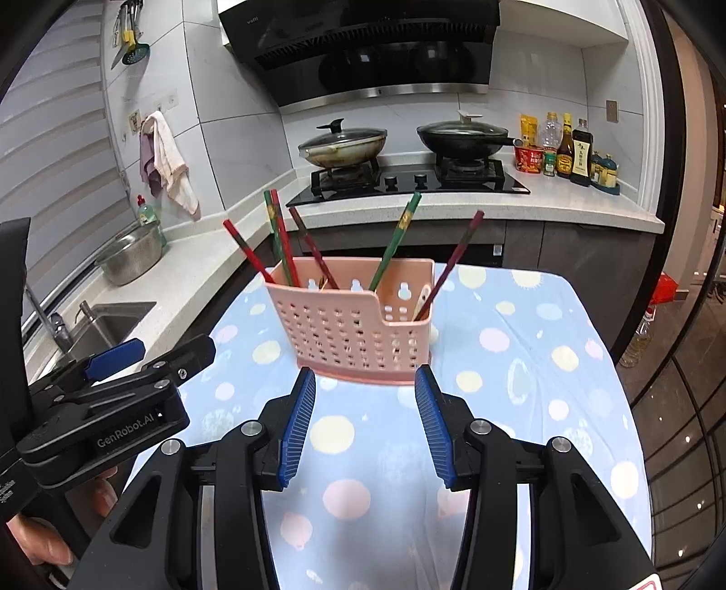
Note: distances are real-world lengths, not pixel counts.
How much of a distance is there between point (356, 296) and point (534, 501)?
0.754ft

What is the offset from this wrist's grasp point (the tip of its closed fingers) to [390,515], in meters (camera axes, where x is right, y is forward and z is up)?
(0.024, 0.087, -0.168)

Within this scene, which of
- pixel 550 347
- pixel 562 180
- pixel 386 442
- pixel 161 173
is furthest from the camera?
pixel 562 180

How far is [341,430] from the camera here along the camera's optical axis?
0.997 ft

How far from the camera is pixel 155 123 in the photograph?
1.792ft

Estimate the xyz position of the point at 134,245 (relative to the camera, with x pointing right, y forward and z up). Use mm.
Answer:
(-667, 595, 173)

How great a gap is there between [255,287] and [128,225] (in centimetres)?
75.4

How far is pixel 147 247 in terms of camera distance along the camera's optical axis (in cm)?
64.7

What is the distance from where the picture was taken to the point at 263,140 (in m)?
0.935

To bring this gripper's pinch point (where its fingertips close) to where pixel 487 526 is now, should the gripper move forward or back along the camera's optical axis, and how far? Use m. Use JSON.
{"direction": "back", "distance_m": 0.087}

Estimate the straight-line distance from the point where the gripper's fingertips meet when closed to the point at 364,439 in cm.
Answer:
19.8

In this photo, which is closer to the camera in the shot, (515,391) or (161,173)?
(515,391)

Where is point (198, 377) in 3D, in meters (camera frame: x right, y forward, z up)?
(-0.269, 0.386, -0.117)

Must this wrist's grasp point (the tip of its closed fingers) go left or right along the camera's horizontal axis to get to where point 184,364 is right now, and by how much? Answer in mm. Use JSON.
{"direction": "left", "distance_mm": 94}

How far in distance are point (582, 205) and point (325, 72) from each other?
102.0cm

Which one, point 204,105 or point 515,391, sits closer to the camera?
point 515,391

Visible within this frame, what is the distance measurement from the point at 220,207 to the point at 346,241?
420mm

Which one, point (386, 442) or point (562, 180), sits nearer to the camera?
point (386, 442)

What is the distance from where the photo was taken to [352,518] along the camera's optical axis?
0.218 meters

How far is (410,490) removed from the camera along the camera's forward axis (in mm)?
235

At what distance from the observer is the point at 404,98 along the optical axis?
3.099ft

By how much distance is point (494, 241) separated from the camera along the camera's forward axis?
2.319 ft

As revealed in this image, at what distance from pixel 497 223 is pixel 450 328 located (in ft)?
1.418

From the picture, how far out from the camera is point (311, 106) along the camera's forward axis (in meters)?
0.974

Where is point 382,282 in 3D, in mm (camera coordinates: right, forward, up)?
(20, 325, 26)

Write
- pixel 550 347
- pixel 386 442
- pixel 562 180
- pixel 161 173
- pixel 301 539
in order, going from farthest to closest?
pixel 562 180 → pixel 161 173 → pixel 550 347 → pixel 386 442 → pixel 301 539

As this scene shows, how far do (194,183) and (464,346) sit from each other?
34.46 inches
